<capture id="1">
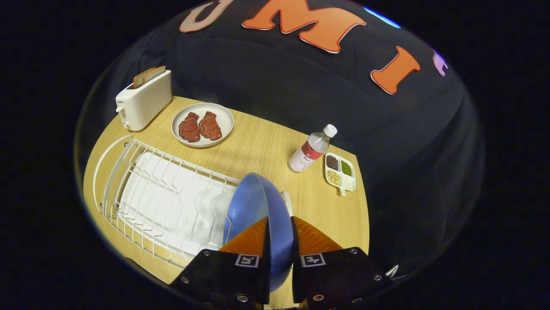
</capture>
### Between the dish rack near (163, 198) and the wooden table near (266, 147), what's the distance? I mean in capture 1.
0.327 m

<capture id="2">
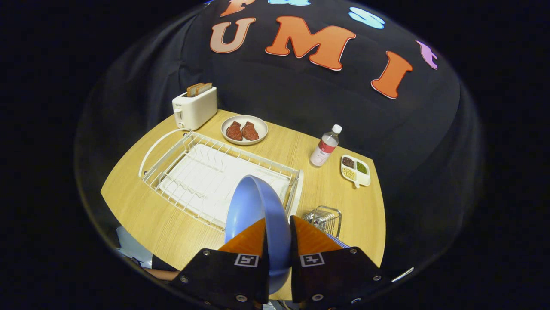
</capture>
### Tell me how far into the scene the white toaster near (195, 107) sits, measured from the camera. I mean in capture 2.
0.423 m

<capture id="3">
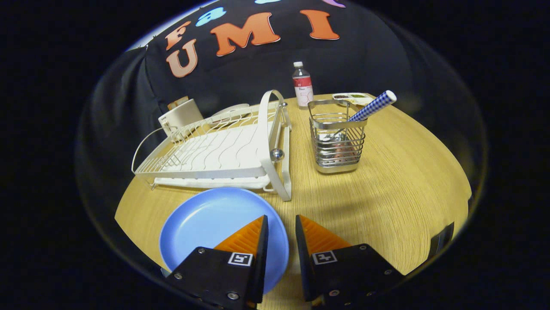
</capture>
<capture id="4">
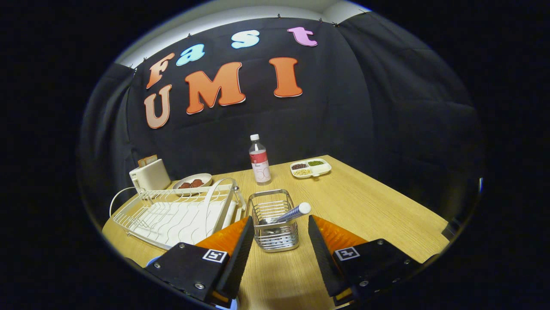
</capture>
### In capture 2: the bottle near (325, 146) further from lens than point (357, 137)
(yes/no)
No

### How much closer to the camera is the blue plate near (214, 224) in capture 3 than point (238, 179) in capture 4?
0.378 m

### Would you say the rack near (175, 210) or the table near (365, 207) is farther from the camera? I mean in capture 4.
The rack

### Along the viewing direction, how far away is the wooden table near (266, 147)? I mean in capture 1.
0.422 m

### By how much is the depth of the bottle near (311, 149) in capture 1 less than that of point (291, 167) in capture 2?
0.165 m

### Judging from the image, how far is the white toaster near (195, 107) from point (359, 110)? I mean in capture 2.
0.692 m

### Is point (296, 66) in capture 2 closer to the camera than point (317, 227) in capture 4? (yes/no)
No

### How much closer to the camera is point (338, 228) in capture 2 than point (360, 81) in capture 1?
0.104 m

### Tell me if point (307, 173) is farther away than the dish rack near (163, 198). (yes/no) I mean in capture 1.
Yes

